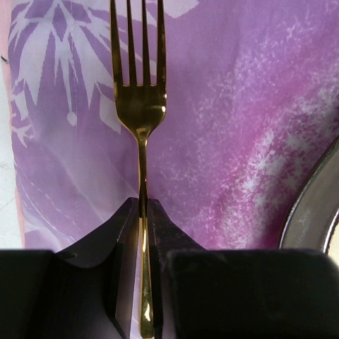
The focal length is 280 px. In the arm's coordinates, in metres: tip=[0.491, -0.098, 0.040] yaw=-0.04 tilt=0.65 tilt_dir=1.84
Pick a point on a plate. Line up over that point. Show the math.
Plate: pixel (338, 205)
Spot straight below the gripper: (141, 203)
Gap right in the image ≈ 0.092 m
Gap up in the image ≈ 0.010 m
Image right, in the arm's axes = (cos(yaw), sin(yaw)) = (cos(-0.04), sin(-0.04)) = (0.999, -0.040)
Image up, in the arm's axes = (-sin(yaw), cos(yaw)) = (0.040, 0.999)
Move = gap right × image right + gap up × image up = 0.092 × (0.999, -0.040) + 0.010 × (0.040, 0.999) = (0.092, 0.006) m
Goal = tip + move = (0.491, -0.098) + (0.092, 0.006) = (0.583, -0.092) m
Length of the move = √(0.092² + 0.006²) = 0.092 m
Lined up before moving (within 0.02 m)? 0.092 ≥ 0.02, so no
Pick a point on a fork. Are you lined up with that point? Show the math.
Fork: pixel (140, 106)
Spot straight below the gripper: (141, 203)
Gap right in the image ≈ 0.001 m
Gap up in the image ≈ 0.051 m
Image right, in the arm's axes = (cos(yaw), sin(yaw)) = (cos(-0.04), sin(-0.04)) = (0.999, -0.040)
Image up, in the arm's axes = (-sin(yaw), cos(yaw)) = (0.040, 0.999)
Move = gap right × image right + gap up × image up = 0.001 × (0.999, -0.040) + 0.051 × (0.040, 0.999) = (0.003, 0.051) m
Goal = tip + move = (0.491, -0.098) + (0.003, 0.051) = (0.494, -0.047) m
Length of the move = √(0.003² + 0.051²) = 0.051 m
Lined up (within 0.02 m)? 0.051 ≥ 0.02, so no
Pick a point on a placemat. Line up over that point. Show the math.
Placemat: pixel (228, 127)
Spot straight below the gripper: (141, 203)
Gap right in the image ≈ 0.043 m
Gap up in the image ≈ 0.042 m
Image right, in the arm's axes = (cos(yaw), sin(yaw)) = (cos(-0.04), sin(-0.04)) = (0.999, -0.040)
Image up, in the arm's axes = (-sin(yaw), cos(yaw)) = (0.040, 0.999)
Move = gap right × image right + gap up × image up = 0.043 × (0.999, -0.040) + 0.042 × (0.040, 0.999) = (0.045, 0.040) m
Goal = tip + move = (0.491, -0.098) + (0.045, 0.040) = (0.536, -0.058) m
Length of the move = √(0.045² + 0.040²) = 0.060 m
Lined up before moving (within 0.02 m)? 0.060 ≥ 0.02, so no
